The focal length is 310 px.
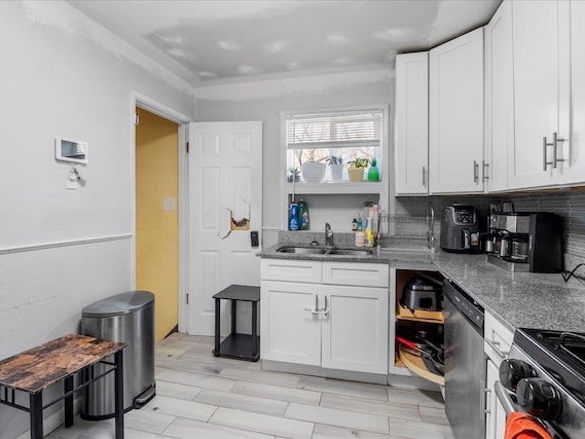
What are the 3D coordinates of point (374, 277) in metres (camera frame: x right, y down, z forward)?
(0.58, 0.41, 2.20)

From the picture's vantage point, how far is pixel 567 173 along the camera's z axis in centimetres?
115

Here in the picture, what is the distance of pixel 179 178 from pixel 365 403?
2.51 meters

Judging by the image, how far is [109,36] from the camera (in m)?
2.14

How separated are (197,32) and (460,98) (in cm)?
186

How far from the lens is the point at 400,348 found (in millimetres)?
2272

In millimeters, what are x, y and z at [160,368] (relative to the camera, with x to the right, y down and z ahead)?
(-1032, 1169, 2453)

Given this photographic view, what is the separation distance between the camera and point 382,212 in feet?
8.92

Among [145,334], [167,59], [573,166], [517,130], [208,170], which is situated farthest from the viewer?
[208,170]

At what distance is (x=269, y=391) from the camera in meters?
2.16

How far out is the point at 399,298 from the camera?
230 cm

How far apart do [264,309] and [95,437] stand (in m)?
1.21

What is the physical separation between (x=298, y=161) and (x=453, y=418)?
2.20 m

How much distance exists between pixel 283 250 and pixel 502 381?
6.56 ft

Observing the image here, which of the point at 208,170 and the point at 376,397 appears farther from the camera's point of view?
the point at 208,170

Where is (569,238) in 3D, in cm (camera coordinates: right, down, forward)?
(149, 10, 168)

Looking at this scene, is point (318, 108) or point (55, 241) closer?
point (55, 241)

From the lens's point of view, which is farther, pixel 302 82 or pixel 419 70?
pixel 302 82

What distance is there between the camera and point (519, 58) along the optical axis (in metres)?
1.52

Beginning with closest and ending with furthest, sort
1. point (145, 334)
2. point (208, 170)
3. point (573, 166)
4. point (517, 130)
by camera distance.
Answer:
point (573, 166) < point (517, 130) < point (145, 334) < point (208, 170)

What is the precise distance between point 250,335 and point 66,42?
261 cm

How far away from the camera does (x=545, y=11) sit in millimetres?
1296

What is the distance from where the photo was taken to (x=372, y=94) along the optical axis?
2.74m
